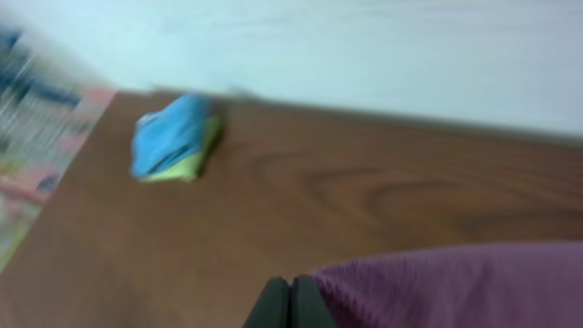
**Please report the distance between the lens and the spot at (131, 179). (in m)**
0.739

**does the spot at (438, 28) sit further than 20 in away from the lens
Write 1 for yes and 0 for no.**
0

